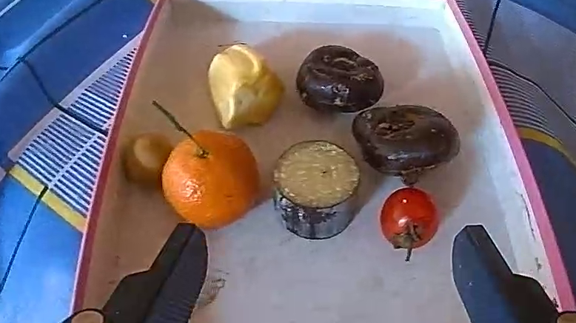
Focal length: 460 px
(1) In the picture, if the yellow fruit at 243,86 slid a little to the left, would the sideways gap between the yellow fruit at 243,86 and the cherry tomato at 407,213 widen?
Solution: yes
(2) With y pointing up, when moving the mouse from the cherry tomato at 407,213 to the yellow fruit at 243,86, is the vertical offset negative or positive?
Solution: positive
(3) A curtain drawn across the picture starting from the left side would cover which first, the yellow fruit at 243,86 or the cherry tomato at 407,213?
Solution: the yellow fruit
